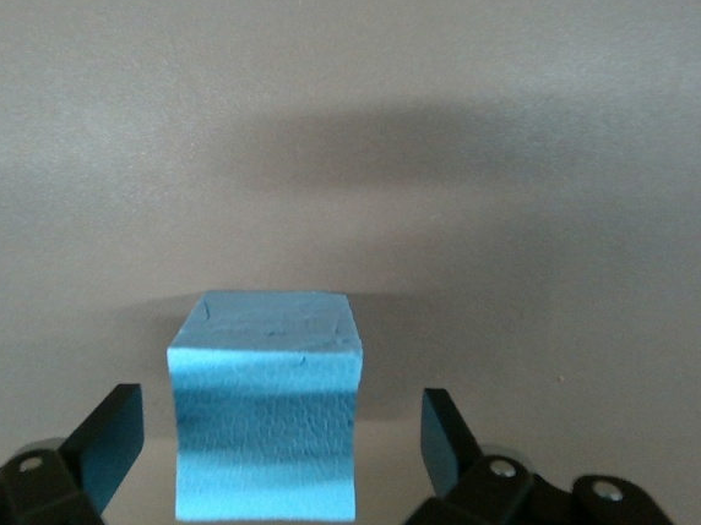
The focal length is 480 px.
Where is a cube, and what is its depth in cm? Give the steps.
Position in the image: (266, 421)
Edge pixels: (174, 405), (355, 407)
Apparent size = √((355 - 174)² + (407 - 405)²) = 181 px
Actual size ≈ 5.2 cm
Distance from the camera = focal length · actual size / apparent size = 480 · 5.2 / 181 = 13.8 cm
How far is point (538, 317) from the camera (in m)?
0.192
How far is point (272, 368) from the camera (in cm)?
13.2
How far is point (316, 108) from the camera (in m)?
0.176
